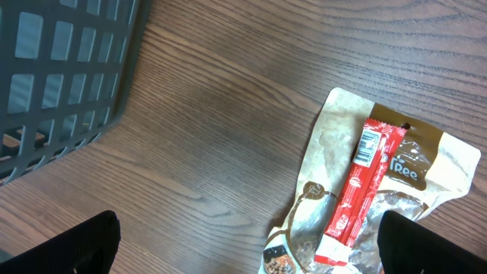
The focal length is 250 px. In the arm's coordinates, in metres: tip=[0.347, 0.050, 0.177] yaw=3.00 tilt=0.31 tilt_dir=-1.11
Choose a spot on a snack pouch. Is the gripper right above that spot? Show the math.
Snack pouch: at (427, 179)
Where the gripper would land: (273, 136)
Error right in the picture ≈ 0.147 m
Error up in the picture ≈ -0.031 m
Picture right, in the arm's axes = (cos(yaw), sin(yaw)) = (cos(3.00), sin(3.00)) = (-0.990, 0.141)
Picture up, in the arm's axes = (-sin(yaw), cos(yaw)) = (-0.141, -0.990)
Move = error right · picture right + error up · picture up = 0.147 · (-0.990, 0.141) + (-0.031) · (-0.141, -0.990) = (-0.141, 0.051) m
New position = tip + move = (0.347, 0.050) + (-0.141, 0.051) = (0.206, 0.101) m
Distance to move = √((-0.141)² + 0.051²) = 0.150 m
Lined up (within 0.02 m)? 0.150 ≥ 0.02, so no
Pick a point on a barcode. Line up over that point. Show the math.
Barcode: at (370, 136)
Where the gripper would land: (273, 136)
Error right in the picture ≈ 0.088 m
Error up in the picture ≈ 0.011 m
Picture right, in the arm's axes = (cos(yaw), sin(yaw)) = (cos(3.00), sin(3.00)) = (-0.990, 0.141)
Picture up, in the arm's axes = (-sin(yaw), cos(yaw)) = (-0.141, -0.990)
Move = error right · picture right + error up · picture up = 0.088 · (-0.990, 0.141) + 0.011 · (-0.141, -0.990) = (-0.089, 0.002) m
New position = tip + move = (0.347, 0.050) + (-0.089, 0.002) = (0.258, 0.052) m
Distance to move = √((-0.089)² + 0.002²) = 0.089 m
Lined up to begin with (within 0.02 m)? 0.089 ≥ 0.02, so no
